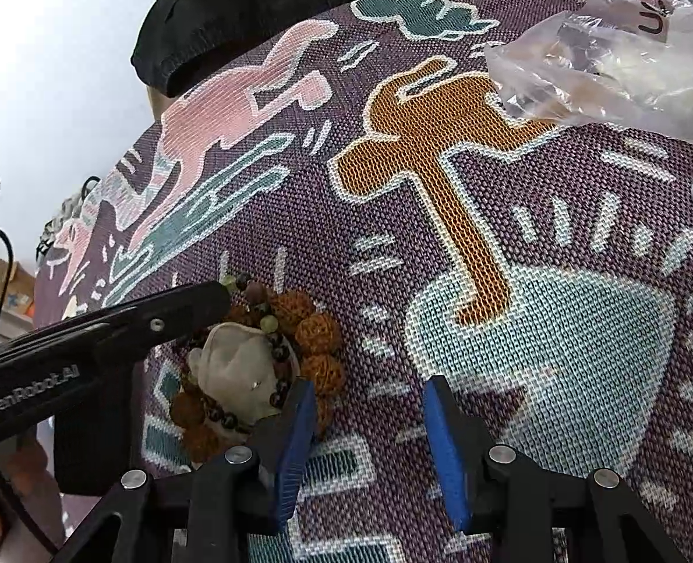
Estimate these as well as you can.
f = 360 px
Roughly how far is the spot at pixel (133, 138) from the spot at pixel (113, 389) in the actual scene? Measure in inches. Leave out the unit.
67.0

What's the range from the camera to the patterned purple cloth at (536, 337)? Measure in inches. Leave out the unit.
4.8

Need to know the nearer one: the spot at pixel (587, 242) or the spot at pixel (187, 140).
spot at pixel (587, 242)

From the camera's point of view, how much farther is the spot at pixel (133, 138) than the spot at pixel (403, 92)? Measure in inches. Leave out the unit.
47.9

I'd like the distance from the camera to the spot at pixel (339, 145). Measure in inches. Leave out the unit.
8.5

